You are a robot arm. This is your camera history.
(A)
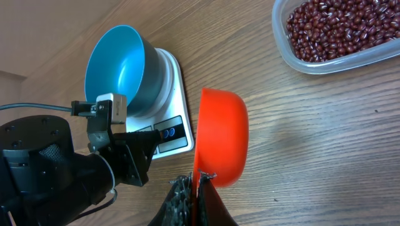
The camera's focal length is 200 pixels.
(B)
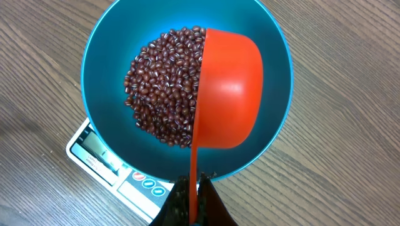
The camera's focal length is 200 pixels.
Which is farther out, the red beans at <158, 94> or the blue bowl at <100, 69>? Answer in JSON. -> {"estimate": "red beans"}
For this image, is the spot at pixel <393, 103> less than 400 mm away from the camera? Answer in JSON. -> {"estimate": true}
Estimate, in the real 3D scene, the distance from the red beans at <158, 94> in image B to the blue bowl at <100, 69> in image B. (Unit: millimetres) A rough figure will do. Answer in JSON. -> {"estimate_mm": 57}
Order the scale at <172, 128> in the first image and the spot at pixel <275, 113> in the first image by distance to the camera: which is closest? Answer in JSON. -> {"estimate": "spot at pixel <275, 113> in the first image"}
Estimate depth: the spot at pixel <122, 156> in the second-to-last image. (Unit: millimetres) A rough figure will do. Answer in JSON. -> {"estimate_mm": 270}
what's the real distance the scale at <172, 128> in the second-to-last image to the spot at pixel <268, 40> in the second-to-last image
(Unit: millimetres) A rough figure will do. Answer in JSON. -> {"estimate_mm": 216}
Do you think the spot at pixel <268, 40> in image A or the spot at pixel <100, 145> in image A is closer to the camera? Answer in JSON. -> {"estimate": "spot at pixel <100, 145> in image A"}
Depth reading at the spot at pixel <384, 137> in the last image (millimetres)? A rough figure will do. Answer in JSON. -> {"estimate_mm": 267}
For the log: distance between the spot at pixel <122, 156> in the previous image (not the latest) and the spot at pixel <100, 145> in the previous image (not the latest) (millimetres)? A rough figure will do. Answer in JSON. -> {"estimate_mm": 34}
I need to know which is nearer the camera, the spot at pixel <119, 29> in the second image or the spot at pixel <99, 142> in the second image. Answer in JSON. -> {"estimate": "spot at pixel <119, 29> in the second image"}
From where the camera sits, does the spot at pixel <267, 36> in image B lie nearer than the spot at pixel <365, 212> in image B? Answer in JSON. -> {"estimate": true}
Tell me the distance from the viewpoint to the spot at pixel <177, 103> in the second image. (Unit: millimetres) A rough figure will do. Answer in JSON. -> {"estimate_mm": 202}
